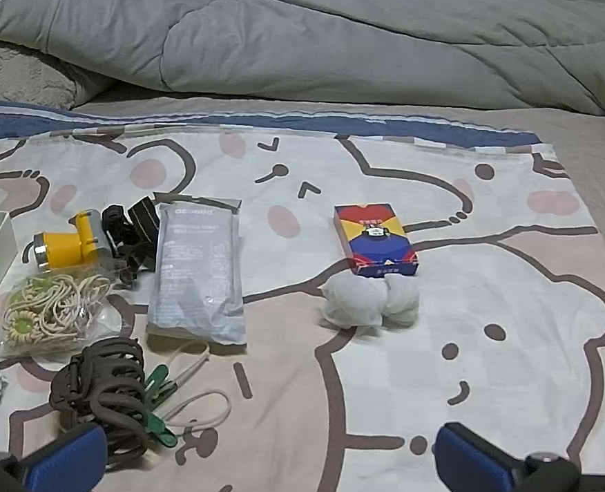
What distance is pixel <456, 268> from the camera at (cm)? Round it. roughly 47 centimetres
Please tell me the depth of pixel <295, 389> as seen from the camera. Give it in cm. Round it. roughly 36 centimetres
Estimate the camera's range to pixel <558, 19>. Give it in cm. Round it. roughly 73 centimetres
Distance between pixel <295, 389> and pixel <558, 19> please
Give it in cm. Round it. roughly 76 centimetres
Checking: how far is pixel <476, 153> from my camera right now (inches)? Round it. roughly 24 inches
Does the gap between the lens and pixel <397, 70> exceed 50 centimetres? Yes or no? yes
